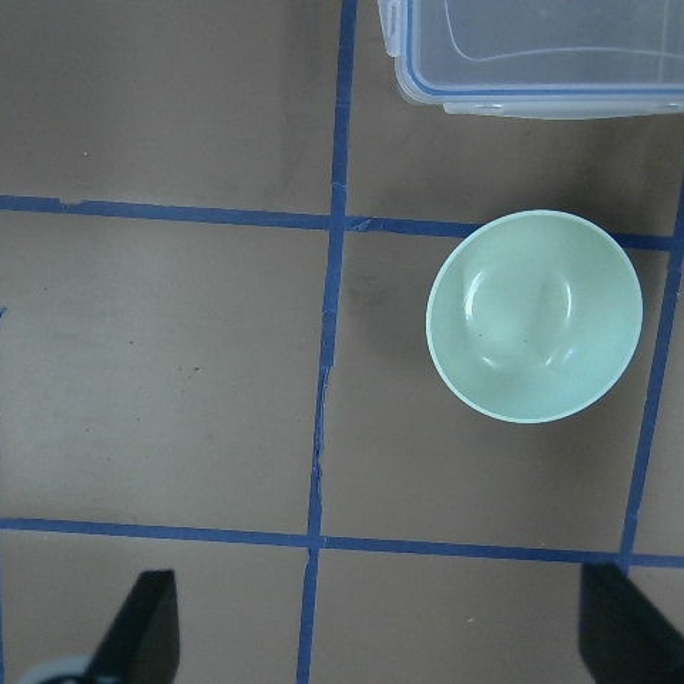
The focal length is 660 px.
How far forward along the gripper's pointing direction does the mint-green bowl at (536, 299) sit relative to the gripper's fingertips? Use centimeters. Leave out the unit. 31
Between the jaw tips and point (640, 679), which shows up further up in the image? the jaw tips
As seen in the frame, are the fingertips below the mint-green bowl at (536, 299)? yes
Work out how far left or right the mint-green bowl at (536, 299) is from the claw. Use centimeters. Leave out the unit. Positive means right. +13
